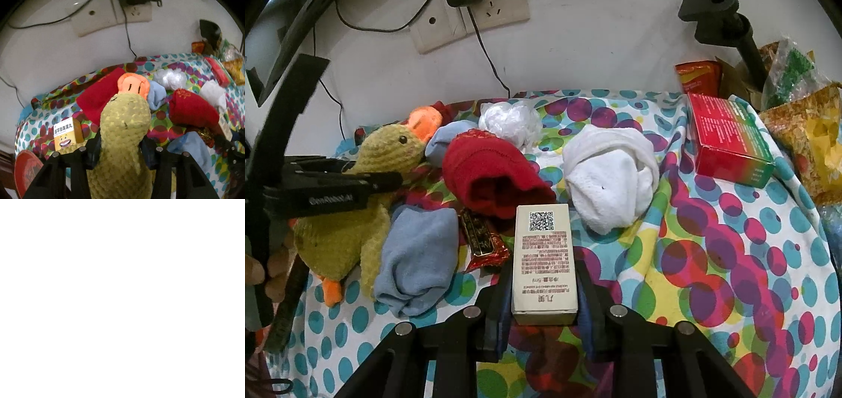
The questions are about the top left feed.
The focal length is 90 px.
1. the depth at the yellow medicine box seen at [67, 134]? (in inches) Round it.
Around 5 inches.
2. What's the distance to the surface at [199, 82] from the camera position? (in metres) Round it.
0.17 metres.
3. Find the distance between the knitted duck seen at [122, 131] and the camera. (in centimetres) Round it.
8 centimetres.
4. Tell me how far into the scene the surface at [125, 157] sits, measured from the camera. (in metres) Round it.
Its depth is about 0.08 metres.
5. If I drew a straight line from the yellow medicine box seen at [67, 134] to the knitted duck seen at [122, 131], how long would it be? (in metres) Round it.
That's roughly 0.11 metres.
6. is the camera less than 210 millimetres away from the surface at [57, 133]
Yes
